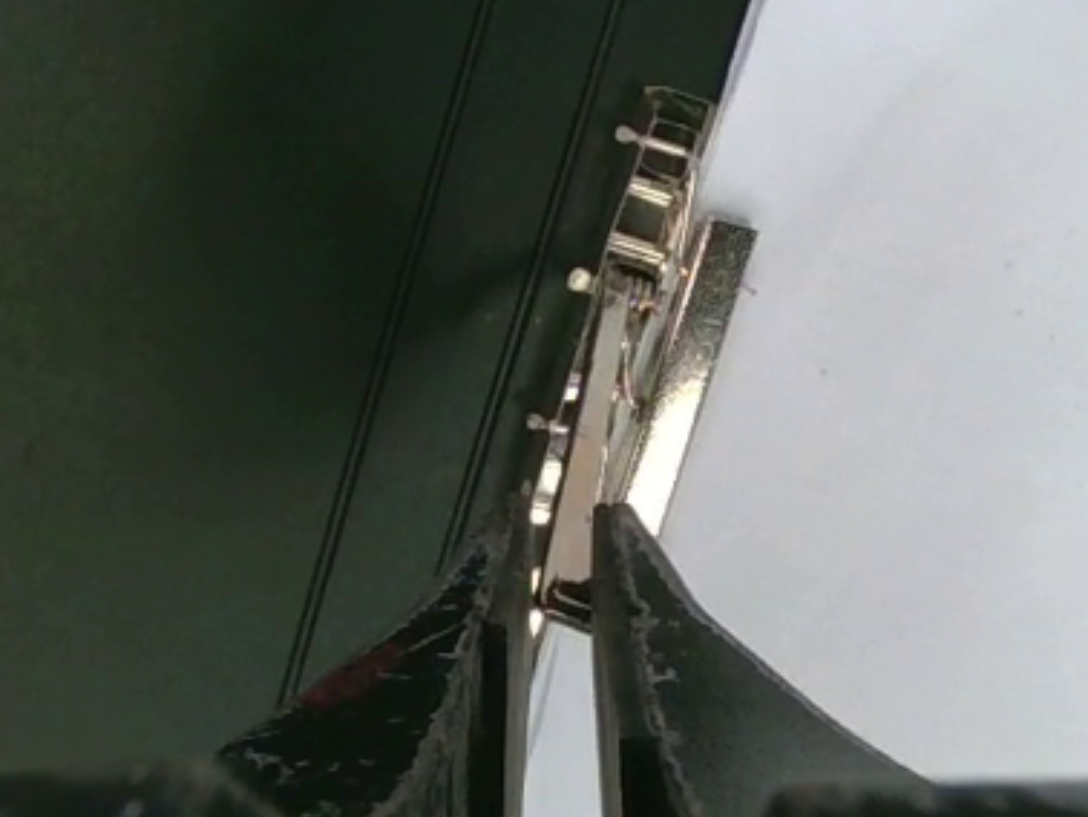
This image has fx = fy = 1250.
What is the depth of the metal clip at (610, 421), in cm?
20.9
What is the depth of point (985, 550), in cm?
23.8
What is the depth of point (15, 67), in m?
0.176
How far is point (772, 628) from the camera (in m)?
0.230
